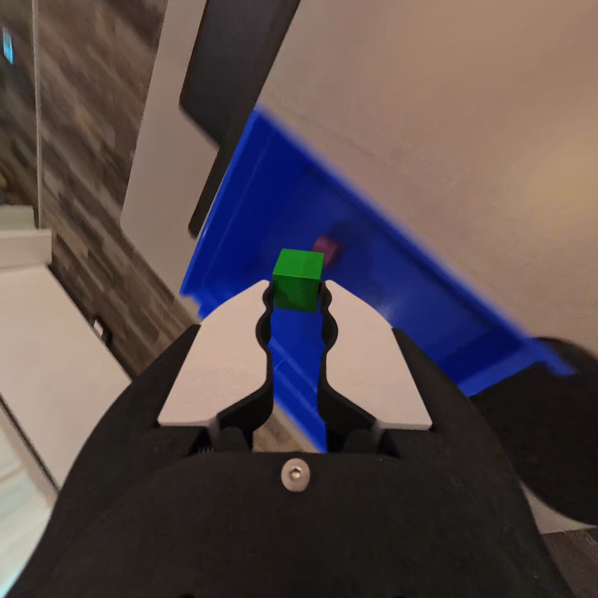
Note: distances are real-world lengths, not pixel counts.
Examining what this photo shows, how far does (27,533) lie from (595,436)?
105.76 inches

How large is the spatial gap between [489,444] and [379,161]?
26.2 cm

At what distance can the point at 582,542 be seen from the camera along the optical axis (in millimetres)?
874

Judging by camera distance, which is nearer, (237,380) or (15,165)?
(237,380)

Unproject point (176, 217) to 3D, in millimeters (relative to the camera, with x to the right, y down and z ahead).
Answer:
(-204, -136, 418)

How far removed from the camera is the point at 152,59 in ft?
4.041

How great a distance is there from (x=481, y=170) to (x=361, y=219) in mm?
109

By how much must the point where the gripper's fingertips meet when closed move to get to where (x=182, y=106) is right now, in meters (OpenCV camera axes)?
(-0.161, -0.259, 0.205)

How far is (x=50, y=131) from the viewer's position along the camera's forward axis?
6.222ft

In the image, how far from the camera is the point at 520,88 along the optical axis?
0.632 feet

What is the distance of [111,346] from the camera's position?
8.049ft

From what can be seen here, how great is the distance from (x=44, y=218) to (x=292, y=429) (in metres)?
3.275

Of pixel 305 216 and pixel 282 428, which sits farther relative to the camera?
pixel 282 428

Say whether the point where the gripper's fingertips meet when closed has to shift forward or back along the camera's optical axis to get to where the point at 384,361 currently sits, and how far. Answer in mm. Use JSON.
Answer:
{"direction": "back", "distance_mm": 64}

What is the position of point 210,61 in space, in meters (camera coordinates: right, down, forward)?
(-0.109, -0.293, 0.309)

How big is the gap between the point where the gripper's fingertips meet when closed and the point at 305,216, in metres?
0.188

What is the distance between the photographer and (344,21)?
0.765 feet

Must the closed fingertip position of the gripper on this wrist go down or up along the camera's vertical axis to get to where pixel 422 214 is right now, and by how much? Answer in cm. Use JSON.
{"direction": "up", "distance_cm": 7.6}

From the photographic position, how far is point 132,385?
0.232 ft

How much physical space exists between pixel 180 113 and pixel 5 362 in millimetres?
2754

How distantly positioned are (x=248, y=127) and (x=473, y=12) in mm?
193

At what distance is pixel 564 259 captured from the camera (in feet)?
0.684

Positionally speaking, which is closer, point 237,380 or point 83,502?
point 83,502

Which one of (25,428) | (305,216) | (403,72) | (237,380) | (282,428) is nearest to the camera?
(237,380)

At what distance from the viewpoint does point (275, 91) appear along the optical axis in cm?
28.2

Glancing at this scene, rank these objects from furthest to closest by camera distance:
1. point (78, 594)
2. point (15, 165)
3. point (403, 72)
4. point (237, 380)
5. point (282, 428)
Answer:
point (15, 165)
point (282, 428)
point (403, 72)
point (237, 380)
point (78, 594)

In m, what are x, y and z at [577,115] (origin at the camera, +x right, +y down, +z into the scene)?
(0.203, -0.134, 0.183)
